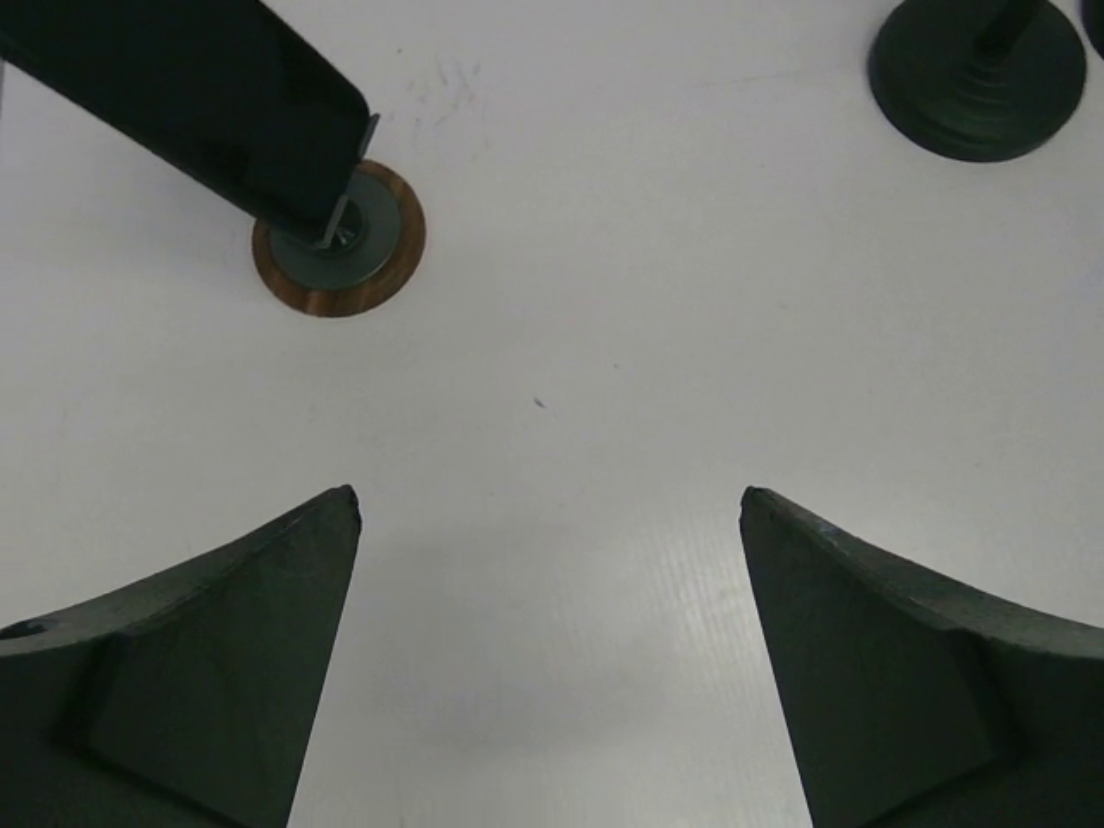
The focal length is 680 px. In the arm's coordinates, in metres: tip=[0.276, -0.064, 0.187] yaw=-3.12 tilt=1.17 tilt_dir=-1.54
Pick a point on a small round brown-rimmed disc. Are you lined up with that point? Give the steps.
Small round brown-rimmed disc: at (351, 301)
Where the gripper would land if it went straight down: (567, 566)
Error right in the picture ≈ -0.111 m
Error up in the picture ≈ 0.134 m
Picture right, in the arm's axes = (cos(yaw), sin(yaw)) = (cos(-3.12), sin(-3.12)) = (-1.000, -0.022)
Picture up, in the arm's axes = (-sin(yaw), cos(yaw)) = (0.022, -1.000)
Move = error right × picture right + error up × picture up = -0.111 × (-1.000, -0.022) + 0.134 × (0.022, -1.000) = (0.114, -0.132) m
New position = tip + move = (0.276, -0.064) + (0.114, -0.132) = (0.390, -0.196) m
Length of the move = √(0.114² + (-0.132)²) = 0.174 m
Lined up (within 0.02 m)? 0.174 ≥ 0.02, so no
